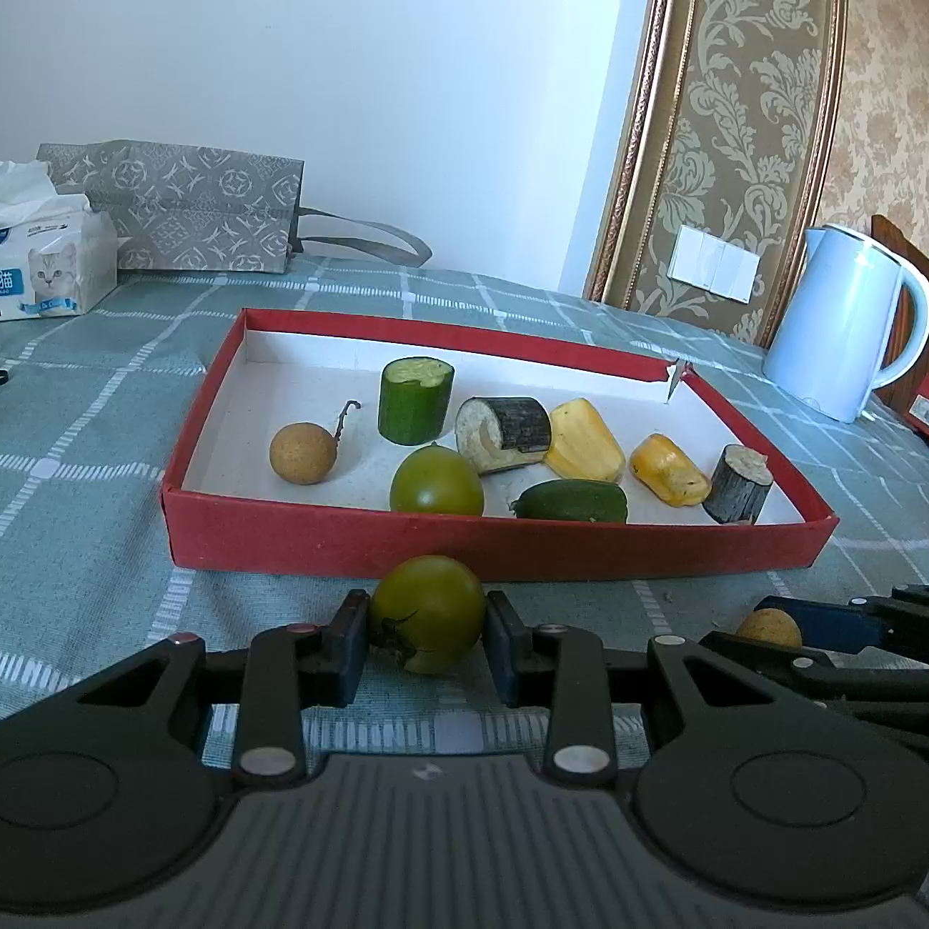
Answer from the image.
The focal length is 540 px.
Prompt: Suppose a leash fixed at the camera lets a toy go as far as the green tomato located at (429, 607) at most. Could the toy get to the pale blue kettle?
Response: No

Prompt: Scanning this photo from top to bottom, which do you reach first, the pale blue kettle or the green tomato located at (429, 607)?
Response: The pale blue kettle

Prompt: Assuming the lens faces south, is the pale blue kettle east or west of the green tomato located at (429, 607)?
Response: West

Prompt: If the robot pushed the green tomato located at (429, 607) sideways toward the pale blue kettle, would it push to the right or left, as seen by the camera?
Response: Right

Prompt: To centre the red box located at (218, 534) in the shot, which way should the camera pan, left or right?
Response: Left

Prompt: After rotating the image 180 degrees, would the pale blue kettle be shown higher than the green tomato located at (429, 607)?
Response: No

